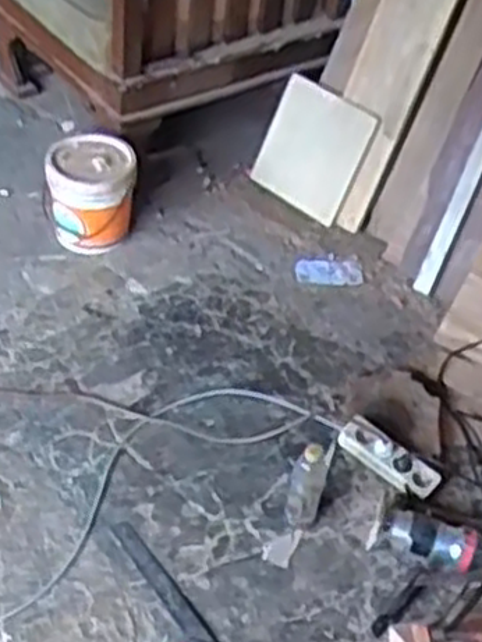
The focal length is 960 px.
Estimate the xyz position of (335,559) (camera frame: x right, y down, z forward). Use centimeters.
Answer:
(16.6, 41.7, 165.9)

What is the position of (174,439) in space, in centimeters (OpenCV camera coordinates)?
(-12.6, 22.6, 181.5)

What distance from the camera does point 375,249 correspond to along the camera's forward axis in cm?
231.4

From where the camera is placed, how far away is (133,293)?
2.092 metres

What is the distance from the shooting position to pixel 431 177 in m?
2.257

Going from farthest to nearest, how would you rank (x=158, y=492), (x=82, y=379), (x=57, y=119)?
1. (x=57, y=119)
2. (x=82, y=379)
3. (x=158, y=492)

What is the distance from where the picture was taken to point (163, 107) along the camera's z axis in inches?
88.99

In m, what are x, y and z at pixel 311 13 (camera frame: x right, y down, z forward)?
(0.167, -0.744, 2.483)

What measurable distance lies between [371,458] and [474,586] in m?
0.380

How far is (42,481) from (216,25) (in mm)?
1213

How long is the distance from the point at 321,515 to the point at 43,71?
4.758ft

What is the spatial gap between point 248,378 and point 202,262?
377 mm

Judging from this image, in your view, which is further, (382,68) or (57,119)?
(57,119)

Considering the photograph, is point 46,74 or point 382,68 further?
point 46,74

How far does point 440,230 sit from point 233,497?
2.749ft

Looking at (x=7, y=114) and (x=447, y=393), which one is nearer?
(x=447, y=393)

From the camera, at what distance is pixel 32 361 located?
75.42 inches

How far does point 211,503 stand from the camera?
1.717m

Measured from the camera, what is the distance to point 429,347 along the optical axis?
2110 millimetres

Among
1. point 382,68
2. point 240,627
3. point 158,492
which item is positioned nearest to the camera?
point 240,627

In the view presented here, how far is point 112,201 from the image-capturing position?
2.092m

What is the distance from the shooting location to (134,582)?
5.178 feet

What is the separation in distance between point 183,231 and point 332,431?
2.291 ft
